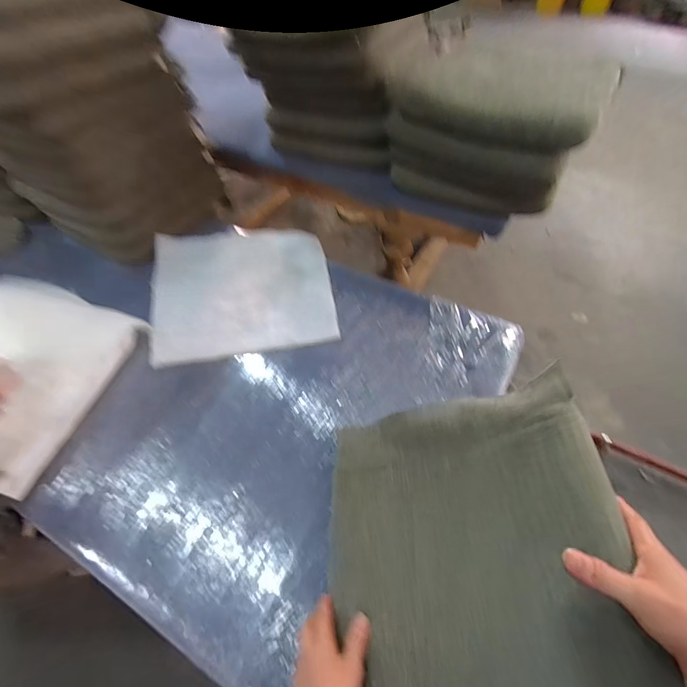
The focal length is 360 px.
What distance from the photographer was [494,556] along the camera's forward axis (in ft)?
1.416

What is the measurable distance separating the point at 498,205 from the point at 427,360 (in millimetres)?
442

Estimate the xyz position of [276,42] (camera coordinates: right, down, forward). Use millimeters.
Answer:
(-166, -750, 902)

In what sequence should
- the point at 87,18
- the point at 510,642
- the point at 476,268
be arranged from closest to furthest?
the point at 510,642
the point at 87,18
the point at 476,268

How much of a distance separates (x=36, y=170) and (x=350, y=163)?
2.663 feet

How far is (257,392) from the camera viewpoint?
2.748 ft

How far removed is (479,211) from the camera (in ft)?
3.198

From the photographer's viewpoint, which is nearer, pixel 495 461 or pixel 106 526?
pixel 495 461

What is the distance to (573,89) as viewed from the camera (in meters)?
0.749

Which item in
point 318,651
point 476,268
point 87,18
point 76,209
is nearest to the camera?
point 318,651

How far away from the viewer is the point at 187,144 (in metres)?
1.042

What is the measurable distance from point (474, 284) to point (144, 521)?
1804mm

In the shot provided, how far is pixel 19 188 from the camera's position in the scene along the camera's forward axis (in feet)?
3.430

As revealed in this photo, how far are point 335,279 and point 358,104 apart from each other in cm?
45.7

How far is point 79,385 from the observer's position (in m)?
0.795

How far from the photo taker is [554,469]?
1.398 feet

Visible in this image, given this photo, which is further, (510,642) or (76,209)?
(76,209)

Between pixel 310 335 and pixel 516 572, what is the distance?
0.640 metres

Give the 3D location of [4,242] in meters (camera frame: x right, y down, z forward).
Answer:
(-1.051, -0.314, 1.121)

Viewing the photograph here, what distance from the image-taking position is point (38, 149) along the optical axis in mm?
804

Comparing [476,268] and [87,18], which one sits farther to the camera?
[476,268]

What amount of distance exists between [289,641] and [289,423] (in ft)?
1.216

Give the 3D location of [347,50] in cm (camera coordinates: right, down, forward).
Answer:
(1.0, -69.2, 85.5)
